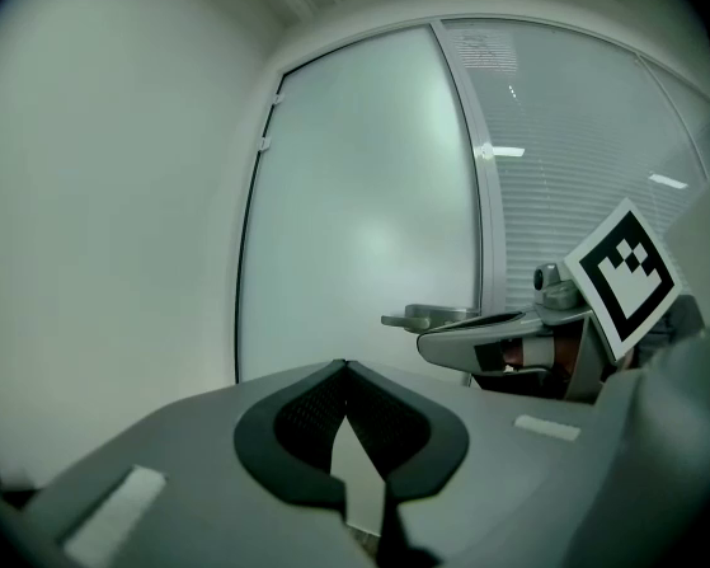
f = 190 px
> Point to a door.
(355, 206)
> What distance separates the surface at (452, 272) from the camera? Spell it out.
forty-four centimetres
